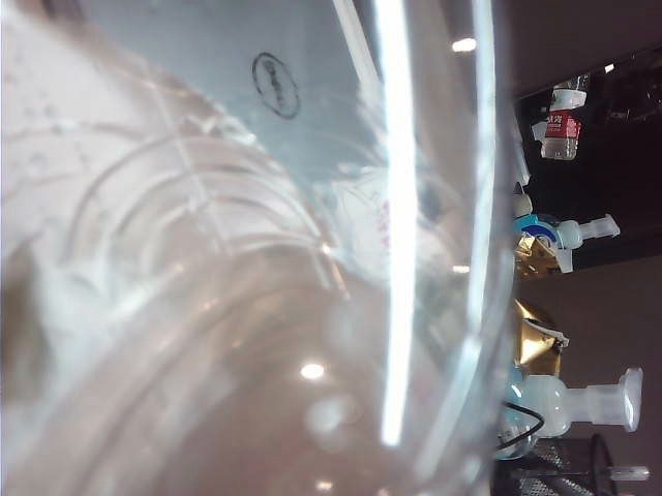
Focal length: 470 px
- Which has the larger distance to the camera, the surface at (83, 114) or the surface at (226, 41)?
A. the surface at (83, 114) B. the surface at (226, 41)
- B. the surface at (226, 41)
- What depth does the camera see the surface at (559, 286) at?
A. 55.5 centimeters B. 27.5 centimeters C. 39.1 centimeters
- A. 55.5 centimeters
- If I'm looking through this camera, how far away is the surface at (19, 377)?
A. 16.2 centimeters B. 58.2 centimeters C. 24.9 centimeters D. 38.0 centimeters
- A. 16.2 centimeters
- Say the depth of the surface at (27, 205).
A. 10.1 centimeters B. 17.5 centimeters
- B. 17.5 centimeters
